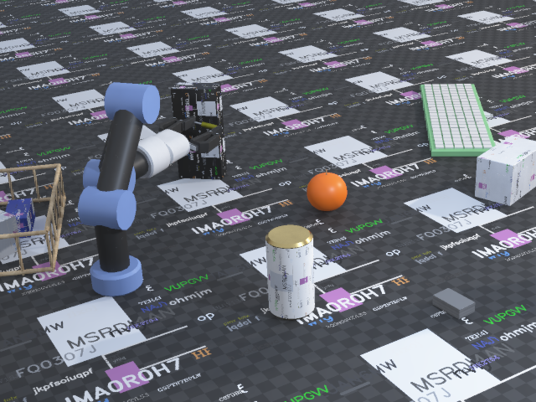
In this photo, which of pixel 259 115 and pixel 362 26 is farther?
pixel 362 26

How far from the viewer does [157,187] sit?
167.0cm

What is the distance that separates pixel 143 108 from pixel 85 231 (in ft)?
1.05

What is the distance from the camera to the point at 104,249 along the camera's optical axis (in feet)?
4.23

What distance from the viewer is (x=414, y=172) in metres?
1.68

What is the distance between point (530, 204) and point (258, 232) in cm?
48.4

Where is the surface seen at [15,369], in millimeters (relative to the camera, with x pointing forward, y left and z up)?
(1150, 335, -224)

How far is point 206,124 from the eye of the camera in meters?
1.59

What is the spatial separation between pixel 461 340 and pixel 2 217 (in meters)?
0.76

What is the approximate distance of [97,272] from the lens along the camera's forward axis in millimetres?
1306

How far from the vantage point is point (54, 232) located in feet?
4.78

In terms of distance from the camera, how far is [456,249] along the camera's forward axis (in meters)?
1.39

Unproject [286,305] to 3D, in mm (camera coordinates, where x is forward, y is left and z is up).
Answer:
(1214, -25, -146)

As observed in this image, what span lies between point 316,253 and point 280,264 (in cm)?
22.3

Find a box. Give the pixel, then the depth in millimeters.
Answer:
[507,171], 1504 millimeters

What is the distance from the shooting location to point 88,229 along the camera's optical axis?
4.975 feet

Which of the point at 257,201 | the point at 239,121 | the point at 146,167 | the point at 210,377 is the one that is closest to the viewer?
the point at 210,377

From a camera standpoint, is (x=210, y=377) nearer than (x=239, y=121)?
Yes
